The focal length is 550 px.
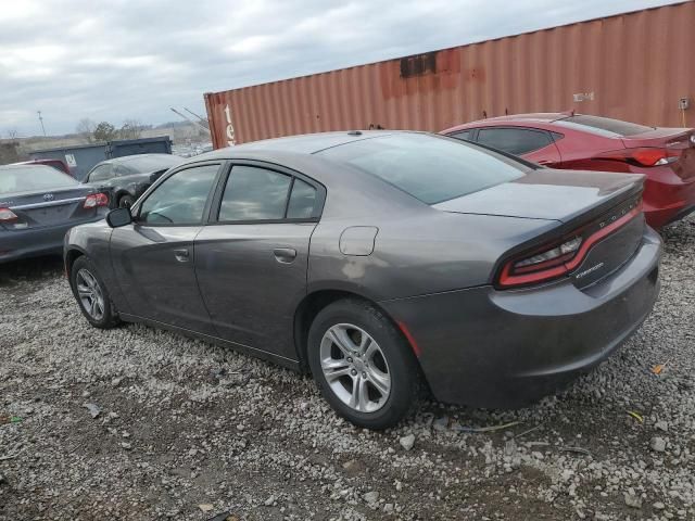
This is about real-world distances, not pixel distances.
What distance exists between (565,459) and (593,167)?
11.0 ft

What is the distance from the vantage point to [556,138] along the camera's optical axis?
17.5ft

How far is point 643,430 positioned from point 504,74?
23.2 feet

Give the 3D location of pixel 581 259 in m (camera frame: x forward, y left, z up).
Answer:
(2.32, -0.98, 0.00)

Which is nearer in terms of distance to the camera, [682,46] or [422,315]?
[422,315]

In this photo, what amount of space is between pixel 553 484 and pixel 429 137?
7.40 feet

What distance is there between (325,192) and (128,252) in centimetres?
188

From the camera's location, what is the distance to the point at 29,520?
97.5 inches

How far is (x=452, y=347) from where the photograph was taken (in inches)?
93.0

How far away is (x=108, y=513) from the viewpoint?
2.46 meters

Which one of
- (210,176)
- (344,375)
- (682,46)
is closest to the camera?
(344,375)

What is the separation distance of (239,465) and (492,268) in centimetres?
156

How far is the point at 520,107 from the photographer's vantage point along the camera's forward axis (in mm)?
8531

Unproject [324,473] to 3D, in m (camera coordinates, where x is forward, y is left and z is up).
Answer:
(2.58, 0.11, -1.00)

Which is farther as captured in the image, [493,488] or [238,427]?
[238,427]

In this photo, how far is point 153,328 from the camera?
4.43 meters

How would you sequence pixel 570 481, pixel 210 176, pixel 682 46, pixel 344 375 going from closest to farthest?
pixel 570 481, pixel 344 375, pixel 210 176, pixel 682 46

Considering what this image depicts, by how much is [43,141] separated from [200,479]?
51.2 metres

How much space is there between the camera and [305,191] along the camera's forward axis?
2.96 m

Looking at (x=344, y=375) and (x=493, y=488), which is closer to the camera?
(x=493, y=488)

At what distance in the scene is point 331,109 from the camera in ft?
35.8

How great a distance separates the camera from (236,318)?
3312mm

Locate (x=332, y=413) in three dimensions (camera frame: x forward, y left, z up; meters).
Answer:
(3.05, 0.08, -0.84)
